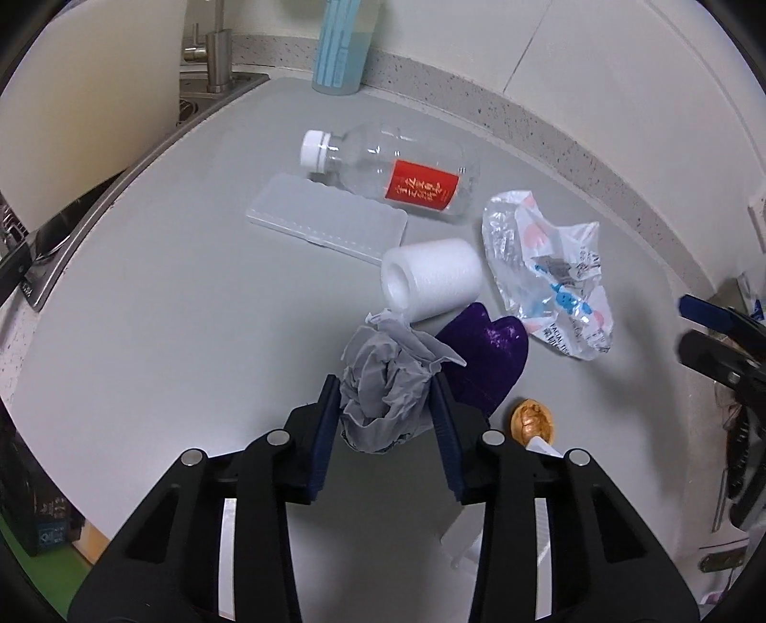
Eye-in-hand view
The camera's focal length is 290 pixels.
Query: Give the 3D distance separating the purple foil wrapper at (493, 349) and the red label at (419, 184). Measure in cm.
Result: 11.7 centimeters
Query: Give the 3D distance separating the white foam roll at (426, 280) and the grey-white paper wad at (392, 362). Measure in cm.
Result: 5.3 centimeters
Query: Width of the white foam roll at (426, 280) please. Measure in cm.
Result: 4.0 centimeters
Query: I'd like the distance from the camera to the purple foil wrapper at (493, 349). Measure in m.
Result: 0.152 meters
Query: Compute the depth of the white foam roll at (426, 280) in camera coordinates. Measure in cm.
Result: 14.9 centimeters
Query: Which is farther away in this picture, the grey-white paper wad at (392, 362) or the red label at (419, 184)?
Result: the red label
